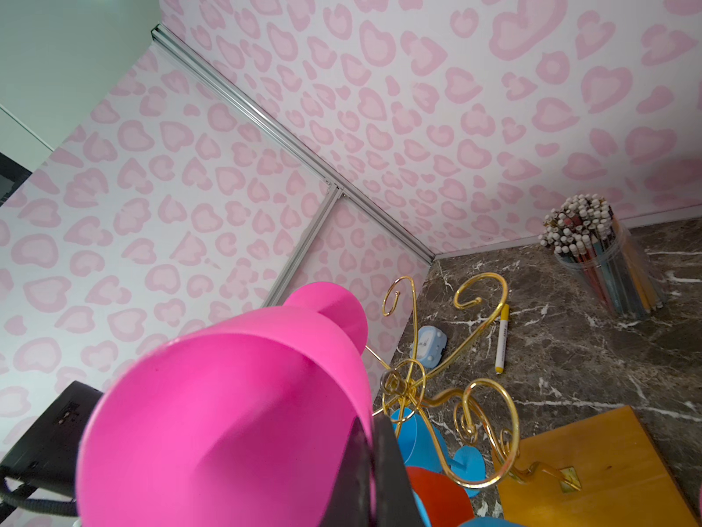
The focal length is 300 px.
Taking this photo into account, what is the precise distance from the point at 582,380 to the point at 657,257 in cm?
21.5

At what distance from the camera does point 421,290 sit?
1002mm

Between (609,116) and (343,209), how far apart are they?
2.175 feet

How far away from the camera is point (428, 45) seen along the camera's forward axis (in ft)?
1.539

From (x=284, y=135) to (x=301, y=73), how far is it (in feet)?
0.702

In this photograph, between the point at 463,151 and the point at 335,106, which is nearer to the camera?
the point at 463,151

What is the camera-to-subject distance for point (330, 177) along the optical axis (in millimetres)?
897

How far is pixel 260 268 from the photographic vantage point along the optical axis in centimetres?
83.0

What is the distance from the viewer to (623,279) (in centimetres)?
37.5

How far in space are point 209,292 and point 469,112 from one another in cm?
70.9

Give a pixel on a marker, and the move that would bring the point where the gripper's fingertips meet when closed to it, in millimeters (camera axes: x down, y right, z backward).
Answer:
[502,337], offset (89, 301, -482)

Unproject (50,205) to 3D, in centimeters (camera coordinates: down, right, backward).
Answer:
(-11.7, -64.4, -67.9)

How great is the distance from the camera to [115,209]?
0.721m

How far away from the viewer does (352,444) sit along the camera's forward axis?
79 millimetres

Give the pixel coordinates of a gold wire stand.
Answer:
(411, 388)

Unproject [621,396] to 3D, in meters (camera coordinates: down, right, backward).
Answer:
(0.172, 0.372, -0.381)

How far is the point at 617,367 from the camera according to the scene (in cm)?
40.0

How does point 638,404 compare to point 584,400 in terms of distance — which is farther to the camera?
point 584,400

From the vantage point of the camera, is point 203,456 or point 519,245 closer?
point 203,456
